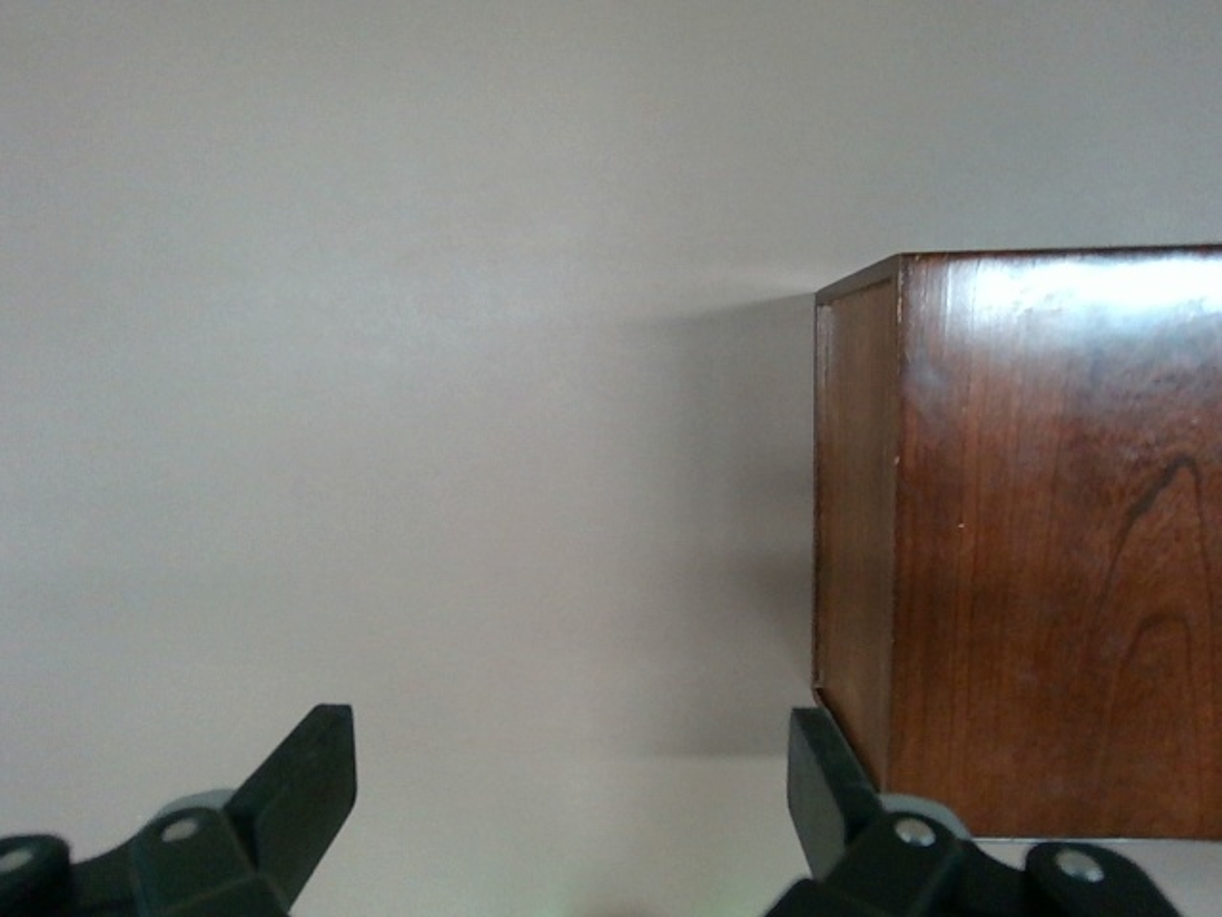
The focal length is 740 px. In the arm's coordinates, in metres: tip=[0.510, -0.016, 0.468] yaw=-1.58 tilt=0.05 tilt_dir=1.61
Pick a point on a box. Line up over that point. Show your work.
Box: at (1032, 535)
Spot straight below the gripper: (635, 489)
Offset right in the image ≈ 0.230 m
Offset up in the image ≈ -0.004 m
Image right, in the arm's axes = (cos(yaw), sin(yaw)) = (cos(-1.58), sin(-1.58)) = (-0.009, -1.000)
Image up, in the arm's axes = (-sin(yaw), cos(yaw)) = (1.000, -0.009)
Move = offset right × image right + offset up × image up = 0.230 × (-0.009, -1.000) + (-0.004) × (1.000, -0.009) = (-0.006, -0.230) m
New position = tip + move = (0.510, -0.016) + (-0.006, -0.230) = (0.504, -0.246) m
Distance to move = √((-0.006)² + (-0.230)²) = 0.230 m
Already lined up (within 0.02 m)? 0.230 ≥ 0.02, so no
